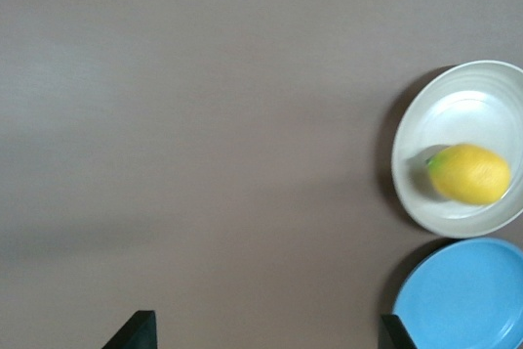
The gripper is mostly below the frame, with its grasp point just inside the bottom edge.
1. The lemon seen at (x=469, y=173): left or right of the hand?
Right.
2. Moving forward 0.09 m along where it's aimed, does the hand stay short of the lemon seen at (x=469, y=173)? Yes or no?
Yes.
